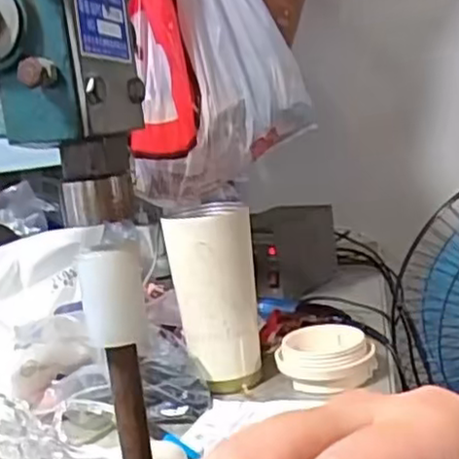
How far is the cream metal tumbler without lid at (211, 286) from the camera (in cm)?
65.8
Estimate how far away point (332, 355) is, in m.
0.626
